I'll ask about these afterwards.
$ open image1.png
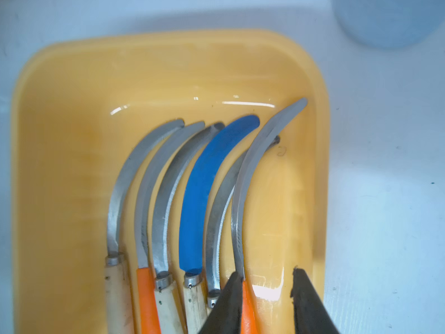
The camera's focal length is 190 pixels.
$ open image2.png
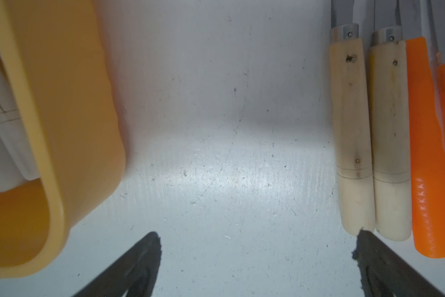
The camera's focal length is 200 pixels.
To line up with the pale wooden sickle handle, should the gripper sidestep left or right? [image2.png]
Right.
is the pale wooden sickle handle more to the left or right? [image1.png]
Left.
